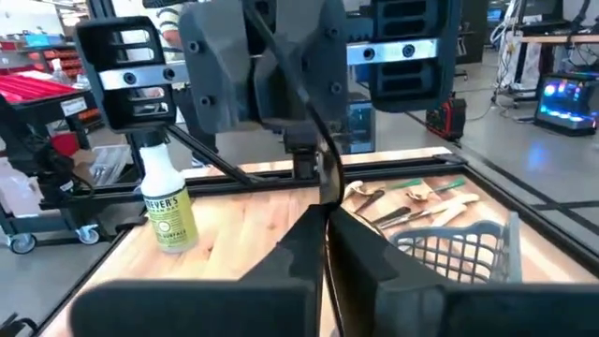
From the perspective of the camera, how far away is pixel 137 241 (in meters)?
0.562

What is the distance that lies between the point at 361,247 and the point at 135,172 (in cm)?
254.9

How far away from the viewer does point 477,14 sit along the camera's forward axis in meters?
4.704

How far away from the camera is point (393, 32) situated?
6.20 inches

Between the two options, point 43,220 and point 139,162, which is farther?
point 43,220

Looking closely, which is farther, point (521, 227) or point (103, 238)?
point (103, 238)

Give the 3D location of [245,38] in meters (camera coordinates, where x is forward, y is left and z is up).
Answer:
(0.128, 0.022, 0.053)

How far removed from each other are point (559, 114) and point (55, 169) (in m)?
3.863

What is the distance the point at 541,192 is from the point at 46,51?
5055mm

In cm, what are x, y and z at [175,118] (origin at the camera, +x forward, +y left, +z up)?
(17.0, 6.9, 2.6)

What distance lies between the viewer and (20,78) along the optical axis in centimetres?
168.6

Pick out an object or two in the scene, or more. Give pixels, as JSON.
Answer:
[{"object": "black utensil", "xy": [333, 178]}]

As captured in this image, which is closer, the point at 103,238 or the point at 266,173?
the point at 266,173

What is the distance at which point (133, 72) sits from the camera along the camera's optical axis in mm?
152

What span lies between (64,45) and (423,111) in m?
4.416

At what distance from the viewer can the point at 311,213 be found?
3.77 inches

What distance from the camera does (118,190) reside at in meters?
0.746

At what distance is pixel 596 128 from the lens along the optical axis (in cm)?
277.3
